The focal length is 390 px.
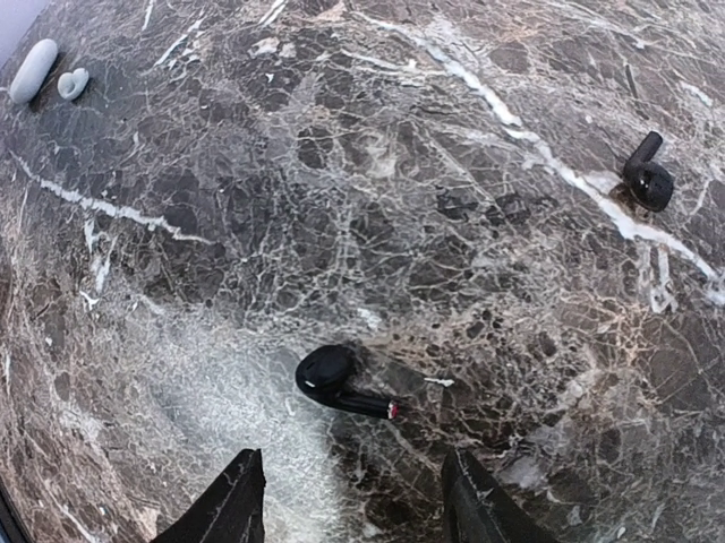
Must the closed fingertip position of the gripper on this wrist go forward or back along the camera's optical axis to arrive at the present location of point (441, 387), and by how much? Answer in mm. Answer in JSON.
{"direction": "forward", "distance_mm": 18}

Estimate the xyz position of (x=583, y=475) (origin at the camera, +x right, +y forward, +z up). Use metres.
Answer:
(0.071, 0.092, -0.062)

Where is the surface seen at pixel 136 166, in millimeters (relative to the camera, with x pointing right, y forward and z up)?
(-108, 170, 53)

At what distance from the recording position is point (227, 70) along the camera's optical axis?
16.5 cm

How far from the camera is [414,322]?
0.117 metres

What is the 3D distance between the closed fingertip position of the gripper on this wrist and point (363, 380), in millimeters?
31

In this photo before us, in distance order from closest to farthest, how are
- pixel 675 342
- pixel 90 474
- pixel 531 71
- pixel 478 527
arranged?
pixel 478 527 → pixel 675 342 → pixel 531 71 → pixel 90 474

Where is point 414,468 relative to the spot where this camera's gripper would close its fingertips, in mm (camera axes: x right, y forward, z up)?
(19, 14, -8)

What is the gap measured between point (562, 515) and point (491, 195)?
105mm

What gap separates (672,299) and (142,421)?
0.203m

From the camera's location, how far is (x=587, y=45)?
117 millimetres

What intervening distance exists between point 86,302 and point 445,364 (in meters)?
0.169

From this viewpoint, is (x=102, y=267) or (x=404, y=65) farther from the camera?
(x=102, y=267)

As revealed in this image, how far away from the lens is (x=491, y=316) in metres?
0.111

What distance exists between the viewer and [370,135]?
0.134 meters

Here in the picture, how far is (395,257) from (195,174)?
0.095m

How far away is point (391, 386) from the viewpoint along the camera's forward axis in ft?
0.379

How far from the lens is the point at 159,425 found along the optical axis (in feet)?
0.449

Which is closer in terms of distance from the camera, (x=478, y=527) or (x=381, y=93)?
(x=478, y=527)

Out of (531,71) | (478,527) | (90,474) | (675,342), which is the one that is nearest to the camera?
(478,527)

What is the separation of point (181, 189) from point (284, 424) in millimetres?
107

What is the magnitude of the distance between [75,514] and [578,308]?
9.86 inches

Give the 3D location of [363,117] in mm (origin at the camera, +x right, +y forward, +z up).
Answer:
(4, 137, 58)

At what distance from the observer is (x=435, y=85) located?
5.17 inches

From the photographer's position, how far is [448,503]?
0.297ft

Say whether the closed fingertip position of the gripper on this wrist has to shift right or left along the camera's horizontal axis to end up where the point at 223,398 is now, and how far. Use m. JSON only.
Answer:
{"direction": "left", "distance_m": 0.047}
